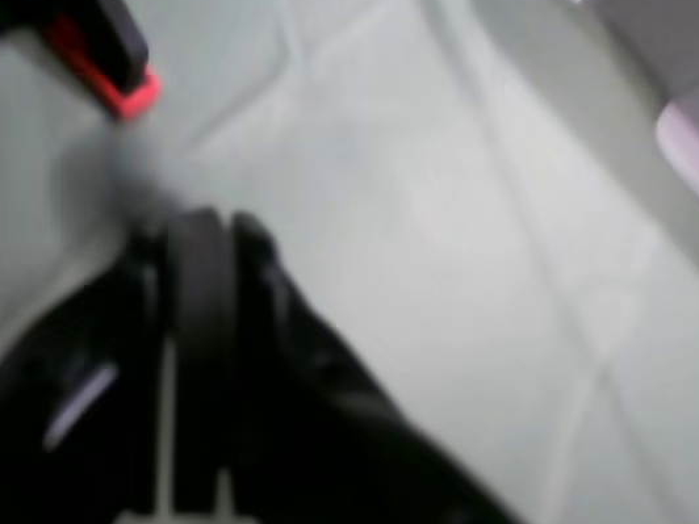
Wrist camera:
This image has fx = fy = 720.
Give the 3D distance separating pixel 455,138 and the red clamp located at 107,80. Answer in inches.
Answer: 9.0 inches
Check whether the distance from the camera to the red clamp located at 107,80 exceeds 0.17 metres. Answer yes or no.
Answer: yes
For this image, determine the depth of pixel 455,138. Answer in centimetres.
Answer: 47.3 centimetres
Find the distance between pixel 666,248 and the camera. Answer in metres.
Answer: 0.550 metres
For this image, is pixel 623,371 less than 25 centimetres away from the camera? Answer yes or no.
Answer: no
